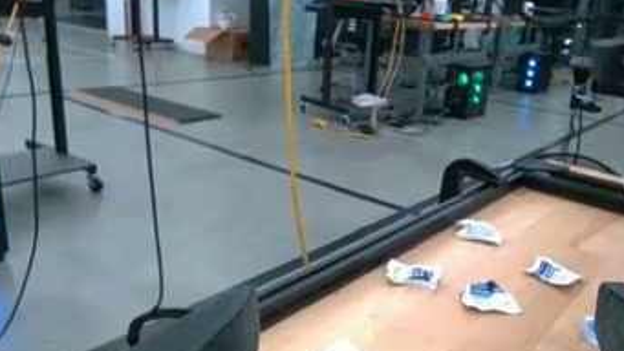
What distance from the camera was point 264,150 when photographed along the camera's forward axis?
311.1 cm

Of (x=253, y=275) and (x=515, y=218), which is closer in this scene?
(x=515, y=218)

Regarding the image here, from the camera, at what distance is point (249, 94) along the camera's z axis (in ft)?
14.239

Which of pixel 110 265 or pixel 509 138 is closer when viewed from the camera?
pixel 110 265

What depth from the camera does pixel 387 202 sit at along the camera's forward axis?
256.3 cm

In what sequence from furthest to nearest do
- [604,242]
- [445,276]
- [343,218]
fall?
[343,218] > [604,242] > [445,276]

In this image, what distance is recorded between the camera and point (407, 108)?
156.04 inches

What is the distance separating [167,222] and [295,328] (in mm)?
1958

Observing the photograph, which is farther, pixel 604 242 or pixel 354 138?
pixel 354 138

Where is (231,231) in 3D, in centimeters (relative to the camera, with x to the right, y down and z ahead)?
(-29.3, 21.0, 224.4)

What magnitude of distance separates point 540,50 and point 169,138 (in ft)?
9.289

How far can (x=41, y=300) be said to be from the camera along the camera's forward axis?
1.790 metres

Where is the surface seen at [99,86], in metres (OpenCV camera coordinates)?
(-1.383, -0.579, 4.075)

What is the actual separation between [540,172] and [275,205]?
5.794 feet

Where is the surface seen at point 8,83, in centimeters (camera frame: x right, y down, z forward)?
(-182.1, -55.3, 378.0)

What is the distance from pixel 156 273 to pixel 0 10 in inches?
43.76

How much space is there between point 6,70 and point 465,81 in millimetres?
2949

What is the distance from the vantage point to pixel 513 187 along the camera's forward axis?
774mm

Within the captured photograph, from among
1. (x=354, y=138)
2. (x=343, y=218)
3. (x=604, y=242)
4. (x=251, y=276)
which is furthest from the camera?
(x=354, y=138)

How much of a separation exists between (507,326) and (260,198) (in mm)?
2167

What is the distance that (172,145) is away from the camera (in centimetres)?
323.2

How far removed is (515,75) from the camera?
4.639m

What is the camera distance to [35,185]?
2585 mm
